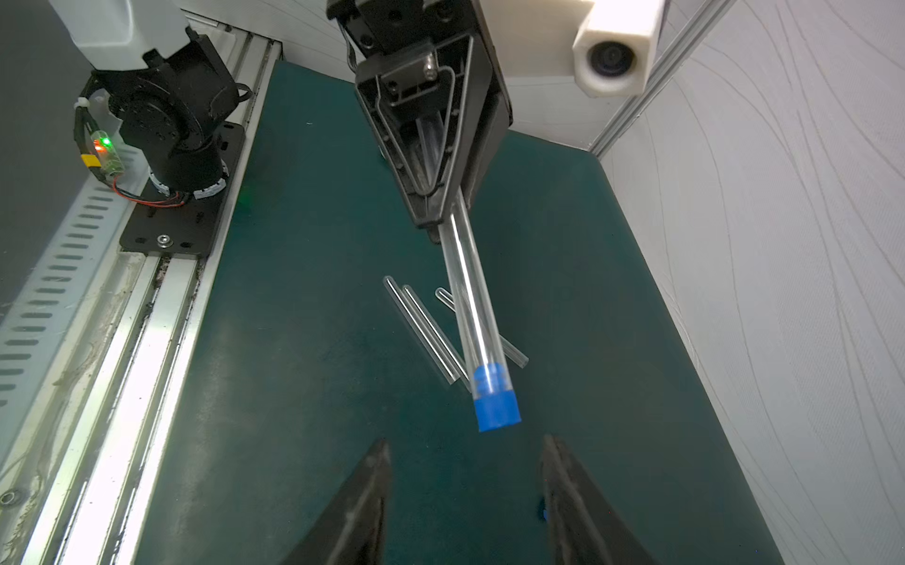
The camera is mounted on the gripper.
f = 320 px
1. What's the test tube at pixel column 485, row 359's width? Tell me briefly.
Close to 14mm.
2. Depth of the test tube at pixel column 485, row 359 from the viewer? Tell me briefly.
Approximately 120mm.
